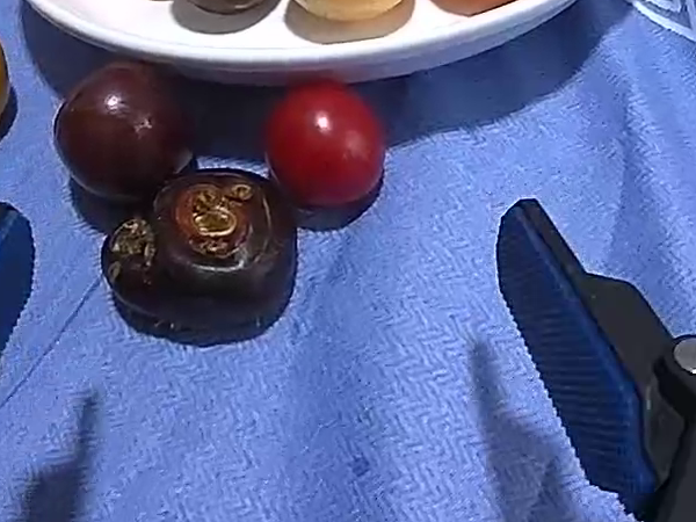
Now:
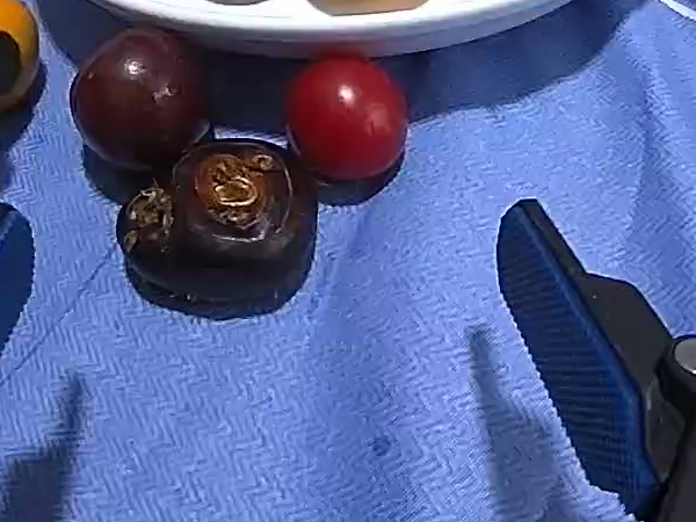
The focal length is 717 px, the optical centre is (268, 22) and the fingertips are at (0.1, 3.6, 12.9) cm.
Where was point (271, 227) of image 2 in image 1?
[250, 256]
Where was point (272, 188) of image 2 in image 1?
[250, 217]
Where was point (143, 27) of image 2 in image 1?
[123, 60]
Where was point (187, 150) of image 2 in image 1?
[168, 181]
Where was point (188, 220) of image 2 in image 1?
[169, 251]
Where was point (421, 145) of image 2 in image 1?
[400, 169]
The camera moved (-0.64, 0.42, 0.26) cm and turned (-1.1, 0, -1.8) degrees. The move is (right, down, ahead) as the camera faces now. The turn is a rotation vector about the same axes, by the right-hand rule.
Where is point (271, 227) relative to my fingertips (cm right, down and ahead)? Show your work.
Same point in image 1: (250, 256)
Lens distortion: small
With the camera's turn undone = (250, 256) rotated by (1.1, 0, 1.8) degrees = (243, 240)
Parallax in x = 243 - 271 = -28 px
Pixels from centre = 243 - 268 = -25 px
Depth = (focal length * move right - pixels from centre * move ahead) / parallax = (717 * (-0.64) - (-25) * 0.26) / (-28) = (-458.88 - (-6.5)) / (-28) = -452.38 / (-28) = 16.2 cm
Right of the camera = (x - centre x) * depth / focal length = (271 - 268) * 16.2 / 717 = 0.1 cm
Down from the camera = (y - centre y) * depth / focal length = (227 - 22) * 16.2 / 717 = 4.6 cm
Offset = (right, down, depth) - fingertips = (0.1, 4.6, 16.2) - (0.1, 3.6, 12.9) = (0.0, 1.0, 3.3) cm
Between the fingers? no
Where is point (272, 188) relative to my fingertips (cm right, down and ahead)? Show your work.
Same point in image 1: (250, 217)
Lens distortion: small
With the camera's turn undone = (250, 217) rotated by (1.1, 0, 1.8) degrees = (244, 202)
Parallax in x = 244 - 272 = -28 px
Pixels from centre = 244 - 268 = -24 px
Depth = (focal length * move right - pixels from centre * move ahead) / parallax = (717 * (-0.64) - (-24) * 0.26) / (-28) = (-458.88 - (-6.24)) / (-28) = -452.64 / (-28) = 16.2 cm
Right of the camera = (x - centre x) * depth / focal length = (272 - 268) * 16.2 / 717 = 0.1 cm
Down from the camera = (y - centre y) * depth / focal length = (188 - 22) * 16.2 / 717 = 3.8 cm
Offset = (right, down, depth) - fingertips = (0.1, 3.8, 16.2) - (0.1, 3.6, 12.9) = (0.0, 0.2, 3.3) cm
Between the fingers? no
